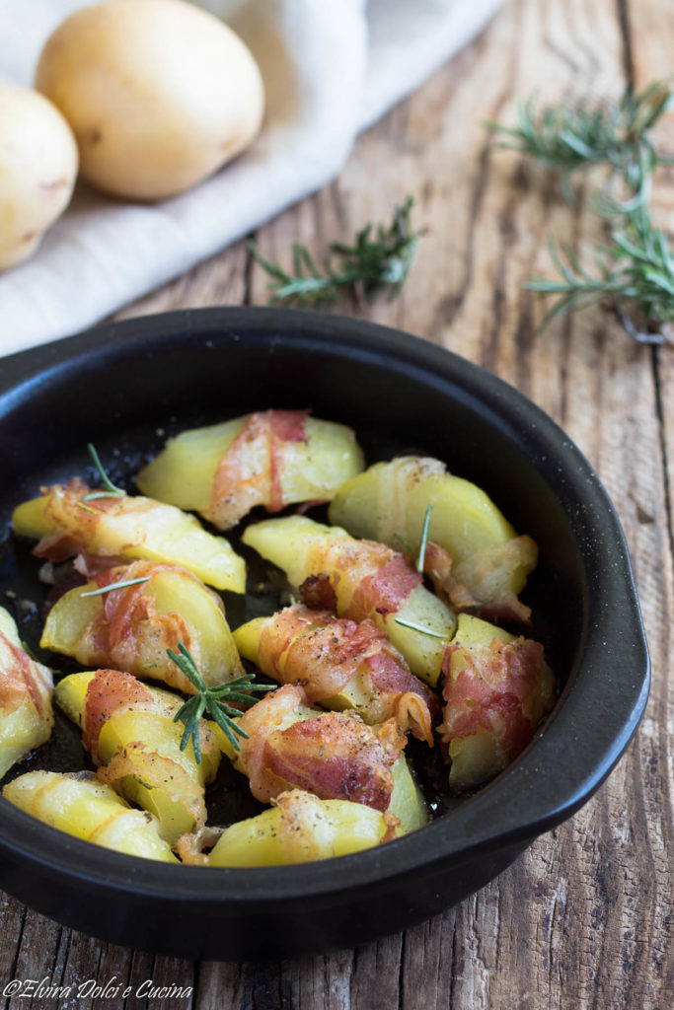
The potato wrapped in bacon at 123,534, length end to end?
About 70 mm.
Please report the distance between the lens and the potato wrapped in bacon at 123,534.
Around 454 mm.
